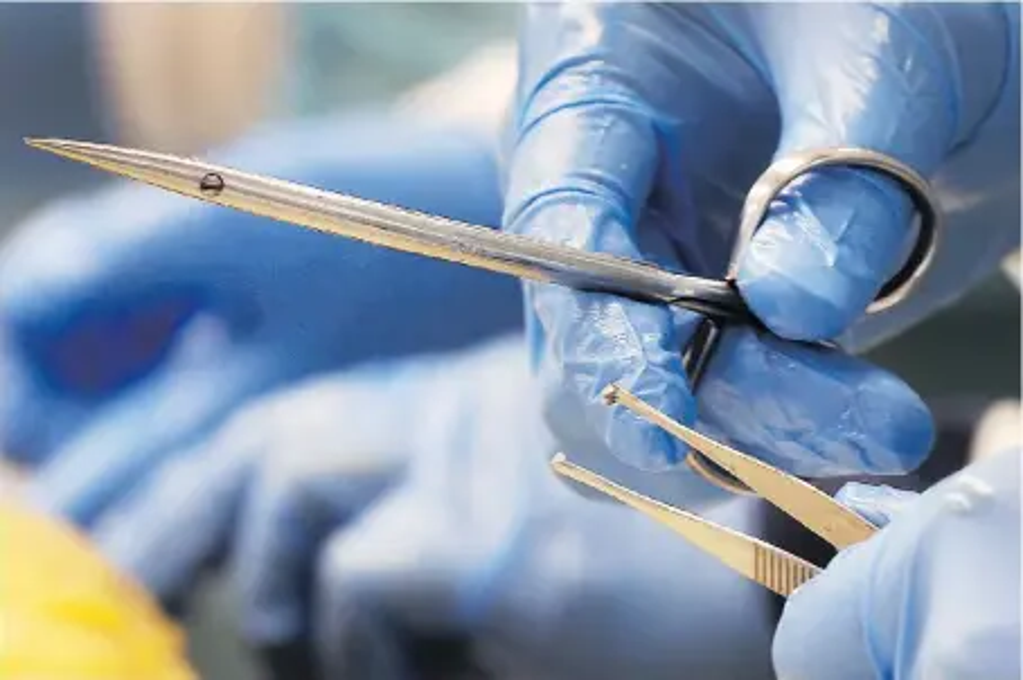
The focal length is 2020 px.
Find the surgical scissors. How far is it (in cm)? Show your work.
Position in the image: (526, 248)
Edge pixels: (25, 140), (918, 282)
Span in pixels = sqrt((918 - 25)**2 + (282 - 140)**2) = 904 px
True span ~ 15.0 cm
Distance from the camera = focal length * true span / span in pixels = 2020 * 15.0 / 904 = 33.5 cm
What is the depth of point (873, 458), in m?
0.358
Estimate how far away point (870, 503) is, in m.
0.334
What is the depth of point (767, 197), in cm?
35.9
